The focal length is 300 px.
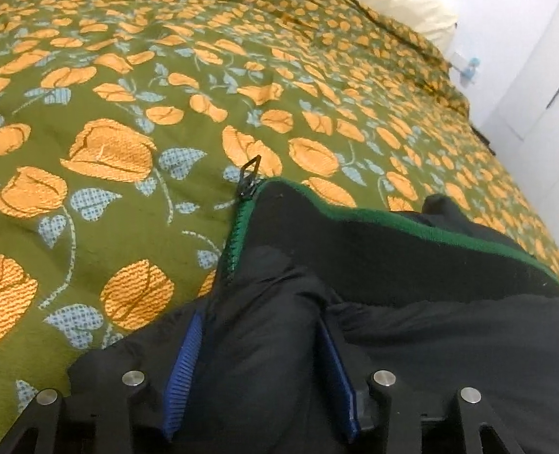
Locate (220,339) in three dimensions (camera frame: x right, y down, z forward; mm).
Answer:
(-20, 38, 95)

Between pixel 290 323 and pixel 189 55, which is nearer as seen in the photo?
pixel 290 323

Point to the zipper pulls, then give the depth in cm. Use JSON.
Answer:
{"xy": [249, 174], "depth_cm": 16.3}

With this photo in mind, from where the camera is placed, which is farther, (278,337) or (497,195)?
(497,195)

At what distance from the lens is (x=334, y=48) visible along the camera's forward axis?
2.543ft

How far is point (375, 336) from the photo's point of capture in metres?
0.12

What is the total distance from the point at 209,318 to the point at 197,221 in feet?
0.15

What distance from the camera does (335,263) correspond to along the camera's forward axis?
0.14 meters

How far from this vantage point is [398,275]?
0.457 feet

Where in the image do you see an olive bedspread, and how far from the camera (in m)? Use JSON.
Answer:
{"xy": [61, 117], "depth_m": 0.125}

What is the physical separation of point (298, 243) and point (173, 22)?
41.0 centimetres

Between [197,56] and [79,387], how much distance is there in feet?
0.92

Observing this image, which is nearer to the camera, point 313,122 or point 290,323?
point 290,323

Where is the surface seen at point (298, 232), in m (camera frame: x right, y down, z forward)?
(0.009, 0.002, 0.140)

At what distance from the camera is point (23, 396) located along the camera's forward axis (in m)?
0.06

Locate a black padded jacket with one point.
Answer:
(426, 337)

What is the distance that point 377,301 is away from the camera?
13.4 centimetres

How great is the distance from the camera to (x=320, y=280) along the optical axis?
0.420 ft

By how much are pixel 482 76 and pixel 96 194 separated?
2050mm

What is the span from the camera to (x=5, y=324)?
0.06m
